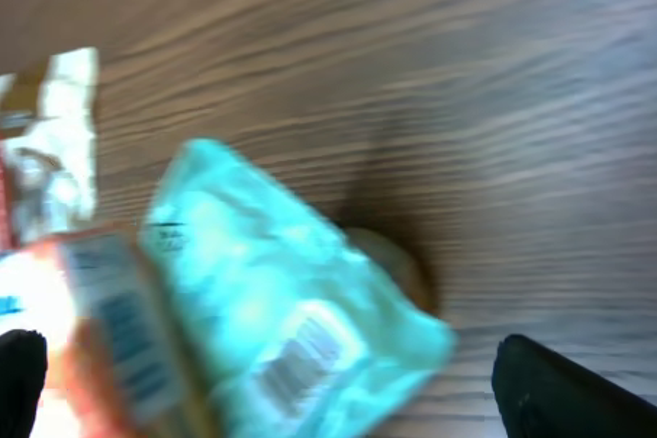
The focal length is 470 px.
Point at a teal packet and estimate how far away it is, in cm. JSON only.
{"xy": [319, 347], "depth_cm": 10.2}
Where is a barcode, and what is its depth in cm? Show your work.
Location: (296, 373)
Edge pixels: (280, 352), (321, 387)
Apparent span = √((321 - 280)² + (387 - 352)²) = 54 px
True span ≈ 1.2 cm
Depth = focal length · true span / apparent span = 470 · 1.2 / 54 = 10.4 cm
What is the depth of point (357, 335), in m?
0.099
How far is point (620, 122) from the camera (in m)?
0.147
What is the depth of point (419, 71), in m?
0.184
